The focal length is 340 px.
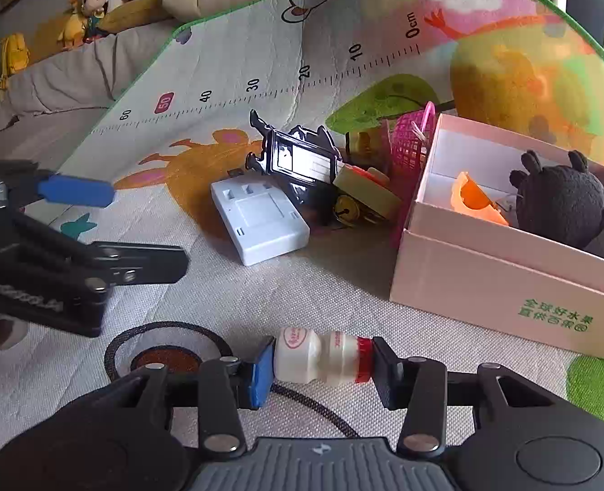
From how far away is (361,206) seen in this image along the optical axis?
251 mm

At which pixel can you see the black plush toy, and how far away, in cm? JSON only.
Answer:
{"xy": [562, 202], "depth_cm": 19.4}

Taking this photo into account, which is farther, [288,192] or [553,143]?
[553,143]

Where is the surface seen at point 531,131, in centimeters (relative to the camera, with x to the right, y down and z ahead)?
(27.1, -14.1, 32.0)

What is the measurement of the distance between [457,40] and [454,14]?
0.05 metres

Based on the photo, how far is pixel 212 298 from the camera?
0.20 meters

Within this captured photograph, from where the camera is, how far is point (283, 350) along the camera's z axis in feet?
0.41

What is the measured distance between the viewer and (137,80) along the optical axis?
667mm

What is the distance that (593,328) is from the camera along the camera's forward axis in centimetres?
13.7

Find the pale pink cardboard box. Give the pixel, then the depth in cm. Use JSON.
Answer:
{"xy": [520, 284], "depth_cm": 14.7}

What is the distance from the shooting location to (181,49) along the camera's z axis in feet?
2.17

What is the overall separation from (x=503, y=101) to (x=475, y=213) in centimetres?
21.1

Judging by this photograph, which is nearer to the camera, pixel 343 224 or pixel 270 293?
pixel 270 293

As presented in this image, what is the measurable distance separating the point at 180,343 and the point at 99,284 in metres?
0.09

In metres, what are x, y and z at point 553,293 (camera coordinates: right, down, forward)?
(0.131, 0.023, 0.139)

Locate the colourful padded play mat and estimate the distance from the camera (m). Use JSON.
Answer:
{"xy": [271, 302], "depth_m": 0.199}

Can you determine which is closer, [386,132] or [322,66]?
[386,132]

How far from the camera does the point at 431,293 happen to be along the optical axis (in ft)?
0.58

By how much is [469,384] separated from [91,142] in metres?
0.78

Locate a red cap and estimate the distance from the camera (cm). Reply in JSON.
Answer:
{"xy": [364, 360], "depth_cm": 12.5}

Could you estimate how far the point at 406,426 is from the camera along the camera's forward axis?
60 millimetres
